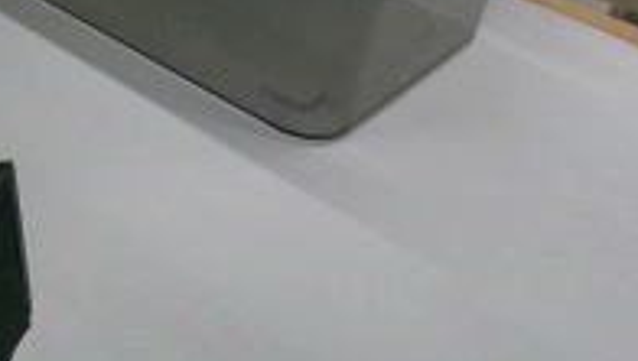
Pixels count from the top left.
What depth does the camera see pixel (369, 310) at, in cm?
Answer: From the viewpoint of this photo, pixel (369, 310) is 20.6 cm away.
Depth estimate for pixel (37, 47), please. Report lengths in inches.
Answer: Pixel (37, 47) sits 11.0 in from the camera.
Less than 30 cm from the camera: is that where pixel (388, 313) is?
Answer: Yes.
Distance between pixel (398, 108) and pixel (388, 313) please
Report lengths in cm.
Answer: From pixel (398, 108) to pixel (388, 313) it is 11.7 cm.
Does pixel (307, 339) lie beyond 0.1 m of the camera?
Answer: Yes.
